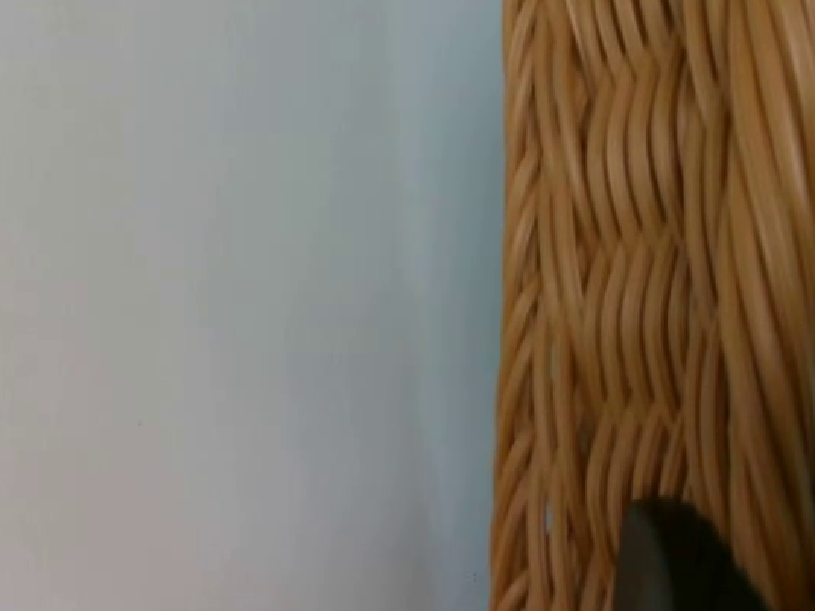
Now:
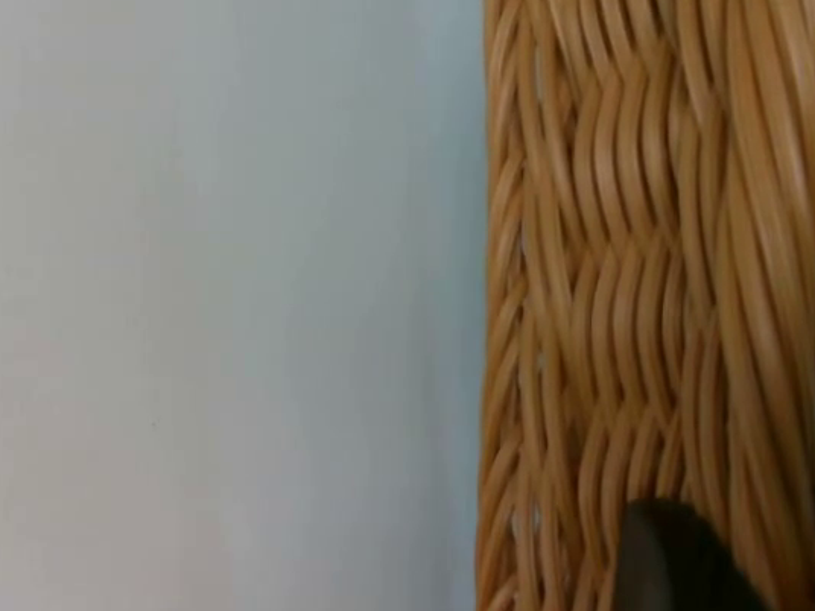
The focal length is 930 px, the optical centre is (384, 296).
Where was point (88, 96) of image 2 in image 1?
[75, 90]
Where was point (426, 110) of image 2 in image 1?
[415, 106]
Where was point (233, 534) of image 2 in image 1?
[220, 531]
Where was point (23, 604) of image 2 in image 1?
[7, 601]
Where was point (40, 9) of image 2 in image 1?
[26, 2]
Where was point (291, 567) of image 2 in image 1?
[278, 564]
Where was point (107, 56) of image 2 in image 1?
[93, 50]
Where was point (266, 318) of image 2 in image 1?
[254, 314]
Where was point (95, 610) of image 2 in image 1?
[80, 607]
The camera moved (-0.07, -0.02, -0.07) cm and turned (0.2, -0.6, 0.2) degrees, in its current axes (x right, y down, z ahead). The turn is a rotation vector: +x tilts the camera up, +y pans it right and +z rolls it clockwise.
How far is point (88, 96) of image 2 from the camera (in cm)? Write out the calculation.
In image 1: (75, 90)
Lens distortion: small
With the camera's turn undone = (75, 90) rotated by (-0.2, 0.6, -0.2) degrees = (85, 95)
Disparity in x = 85 − 88 = -3 px, too small to triangulate
Depth ≈ 26.0 cm
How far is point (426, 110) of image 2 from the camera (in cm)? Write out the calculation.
In image 1: (415, 106)
Lens distortion: small
With the camera's turn undone = (415, 106) rotated by (-0.2, 0.6, -0.2) degrees = (424, 109)
Disparity in x = 424 − 426 = -2 px, too small to triangulate
Depth ≈ 35.5 cm
